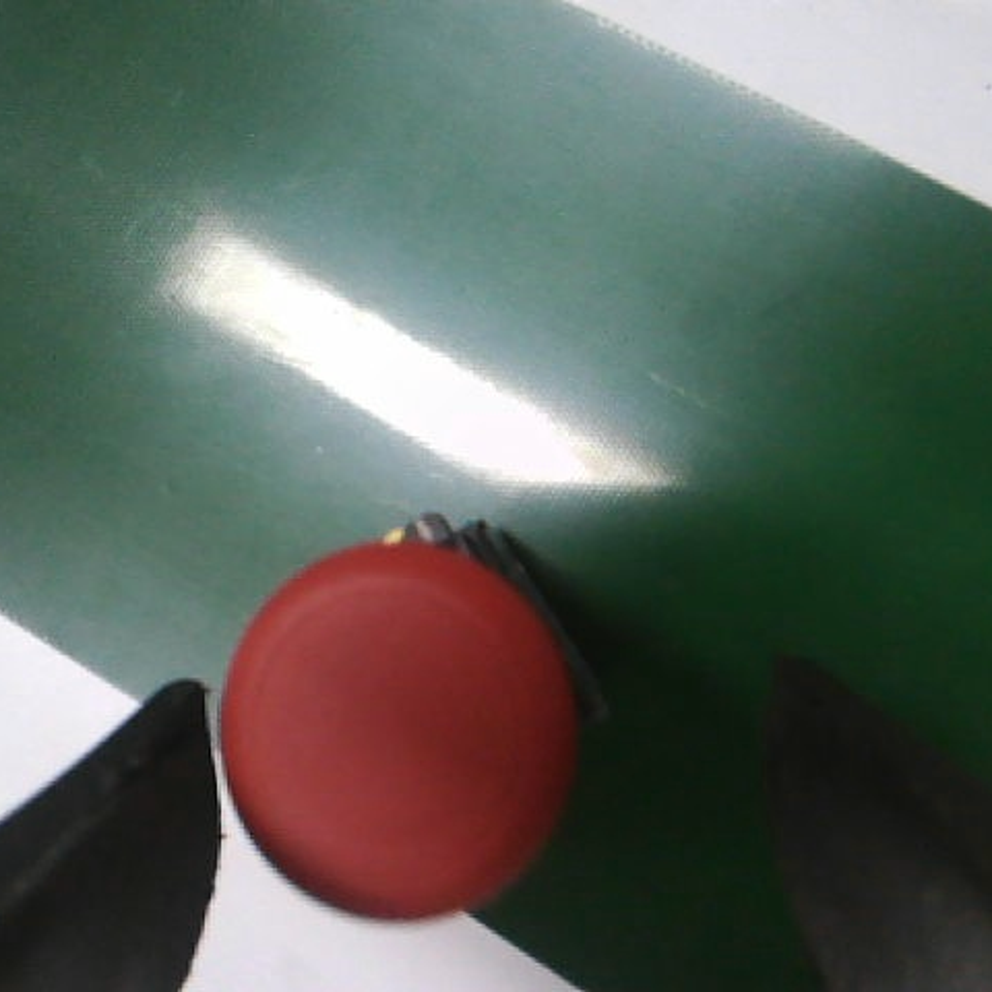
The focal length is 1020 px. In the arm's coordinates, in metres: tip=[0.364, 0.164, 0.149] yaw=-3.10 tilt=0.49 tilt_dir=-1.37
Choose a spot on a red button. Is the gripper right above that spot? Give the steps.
Red button: pixel (399, 714)
Spot straight below the gripper: (505, 751)
Offset right in the image ≈ -0.009 m
Offset up in the image ≈ 0.006 m
Image right, in the arm's axes = (cos(yaw), sin(yaw)) = (cos(-3.10), sin(-3.10)) = (-0.999, -0.042)
Image up, in the arm's axes = (-sin(yaw), cos(yaw)) = (0.042, -0.999)
Move = offset right × image right + offset up × image up = -0.009 × (-0.999, -0.042) + 0.006 × (0.042, -0.999) = (0.009, -0.006) m
Target = tip + move = (0.364, 0.164) + (0.009, -0.006) = (0.373, 0.158) m
Distance to move = √(0.009² + (-0.006)²) = 0.011 m
Lined up (within 0.02 m)? 0.011 < 0.02, so yes
